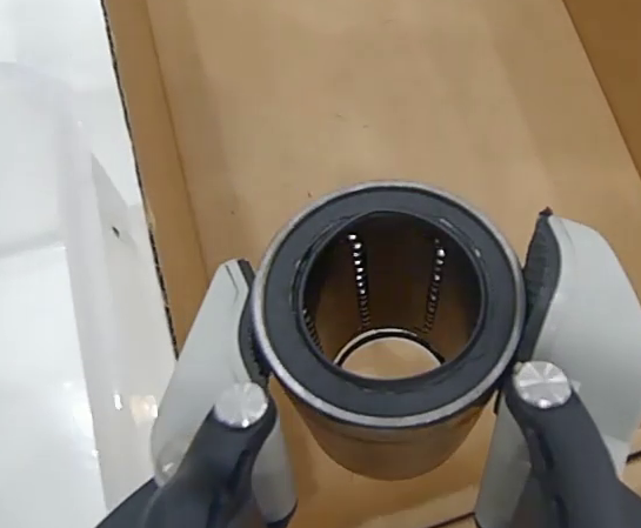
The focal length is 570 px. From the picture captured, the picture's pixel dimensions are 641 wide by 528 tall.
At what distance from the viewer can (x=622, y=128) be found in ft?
0.813

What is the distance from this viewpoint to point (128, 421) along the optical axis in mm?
143

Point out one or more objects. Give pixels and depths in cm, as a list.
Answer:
- black-rimmed linear bearing (382,433): 9.7 cm

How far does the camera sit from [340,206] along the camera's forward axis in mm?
115

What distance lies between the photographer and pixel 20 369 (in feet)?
0.793

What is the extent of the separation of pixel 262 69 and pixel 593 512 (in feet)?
0.796

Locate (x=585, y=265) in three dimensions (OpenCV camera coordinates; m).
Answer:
(0.048, 0.000, 0.099)

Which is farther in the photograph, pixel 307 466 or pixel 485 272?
pixel 307 466

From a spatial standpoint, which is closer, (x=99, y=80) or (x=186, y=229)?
(x=186, y=229)

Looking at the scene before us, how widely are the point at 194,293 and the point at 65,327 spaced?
7.1 cm

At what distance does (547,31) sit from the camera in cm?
26.6

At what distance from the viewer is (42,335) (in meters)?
0.244

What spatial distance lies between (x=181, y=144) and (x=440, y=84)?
121 millimetres

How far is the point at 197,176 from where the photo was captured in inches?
10.04

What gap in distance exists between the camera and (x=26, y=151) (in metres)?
0.193

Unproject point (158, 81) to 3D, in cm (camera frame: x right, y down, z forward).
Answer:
(-7.2, -7.9, 25.7)

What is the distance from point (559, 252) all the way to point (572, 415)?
3.4 cm
